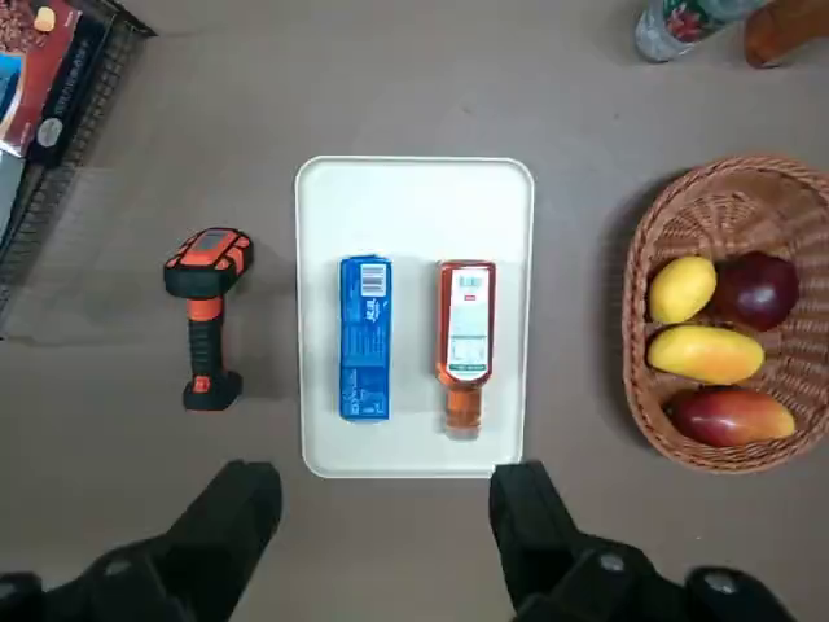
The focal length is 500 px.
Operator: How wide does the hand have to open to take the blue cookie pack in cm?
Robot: Approx. 5.2 centimeters
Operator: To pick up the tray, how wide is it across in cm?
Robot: Approx. 27.0 centimeters
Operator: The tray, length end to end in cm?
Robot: Approx. 38.3 centimeters
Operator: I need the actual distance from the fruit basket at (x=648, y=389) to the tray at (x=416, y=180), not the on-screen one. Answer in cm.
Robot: Approx. 35.6 centimeters
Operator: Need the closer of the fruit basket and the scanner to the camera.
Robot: The scanner
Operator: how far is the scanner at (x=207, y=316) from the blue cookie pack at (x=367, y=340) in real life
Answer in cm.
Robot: Approx. 16.0 centimeters
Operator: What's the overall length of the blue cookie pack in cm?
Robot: Approx. 17.7 centimeters
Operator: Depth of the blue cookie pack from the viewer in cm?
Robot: Approx. 53.4 centimeters
